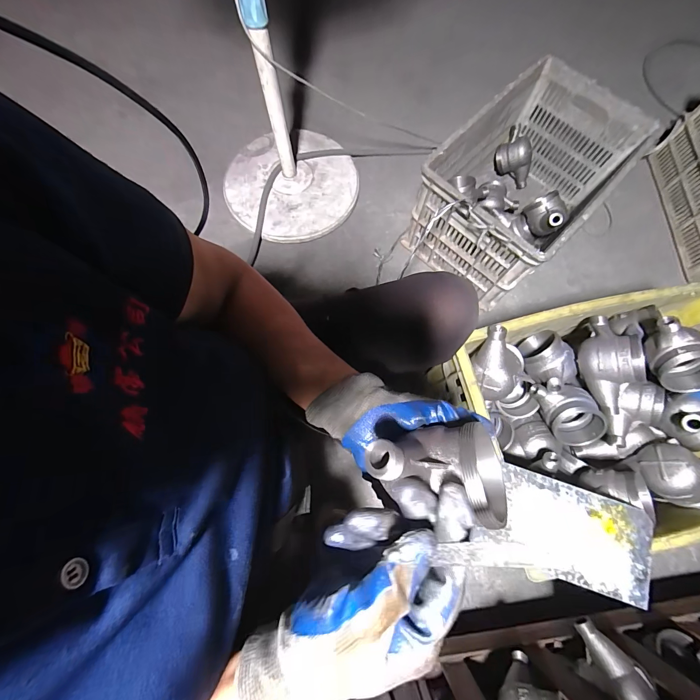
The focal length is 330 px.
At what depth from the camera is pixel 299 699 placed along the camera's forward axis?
7.47 inches

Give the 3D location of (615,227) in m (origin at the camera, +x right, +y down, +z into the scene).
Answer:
(0.792, -0.366, 0.969)

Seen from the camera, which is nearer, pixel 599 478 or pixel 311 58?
pixel 599 478

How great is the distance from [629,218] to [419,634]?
1263mm

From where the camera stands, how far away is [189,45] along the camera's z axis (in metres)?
1.10

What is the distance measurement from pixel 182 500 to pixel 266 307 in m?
0.18

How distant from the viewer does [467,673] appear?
52.6 cm

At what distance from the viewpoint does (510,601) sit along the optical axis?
698 millimetres

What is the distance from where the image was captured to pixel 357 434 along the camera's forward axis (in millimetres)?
291

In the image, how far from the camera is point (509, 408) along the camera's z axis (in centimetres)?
63.3

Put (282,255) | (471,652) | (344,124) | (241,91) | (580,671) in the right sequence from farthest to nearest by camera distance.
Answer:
1. (241,91)
2. (344,124)
3. (282,255)
4. (471,652)
5. (580,671)

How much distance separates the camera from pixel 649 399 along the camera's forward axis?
1.732 ft

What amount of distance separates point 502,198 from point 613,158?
0.25 meters

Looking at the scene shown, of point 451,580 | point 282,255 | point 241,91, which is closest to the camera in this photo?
point 451,580

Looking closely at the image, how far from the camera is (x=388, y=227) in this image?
0.92 metres

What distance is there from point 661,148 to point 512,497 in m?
1.13

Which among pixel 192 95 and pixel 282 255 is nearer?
pixel 282 255

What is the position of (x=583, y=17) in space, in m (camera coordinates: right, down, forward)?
(0.978, -1.394, 1.364)

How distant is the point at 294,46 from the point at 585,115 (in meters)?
0.95

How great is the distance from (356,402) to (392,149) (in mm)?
963

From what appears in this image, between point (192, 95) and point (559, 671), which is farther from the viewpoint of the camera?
point (192, 95)

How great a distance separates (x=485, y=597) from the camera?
704 millimetres

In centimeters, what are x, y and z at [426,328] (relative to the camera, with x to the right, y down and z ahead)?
(8.8, -2.4, 37.3)
